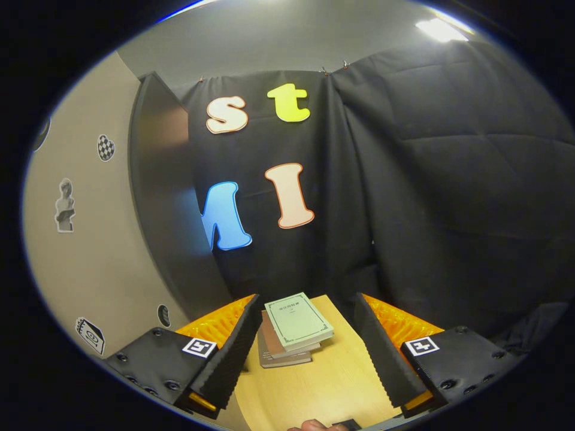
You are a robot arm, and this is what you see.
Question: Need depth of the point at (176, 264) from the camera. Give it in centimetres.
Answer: 33.1 cm.

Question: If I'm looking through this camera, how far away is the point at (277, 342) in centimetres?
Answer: 48.2 cm.

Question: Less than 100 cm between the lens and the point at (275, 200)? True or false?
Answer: True.

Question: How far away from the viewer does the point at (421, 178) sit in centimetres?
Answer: 54.9 cm.

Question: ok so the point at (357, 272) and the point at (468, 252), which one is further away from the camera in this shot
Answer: The point at (357, 272).

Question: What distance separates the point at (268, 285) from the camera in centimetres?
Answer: 80.7 cm.

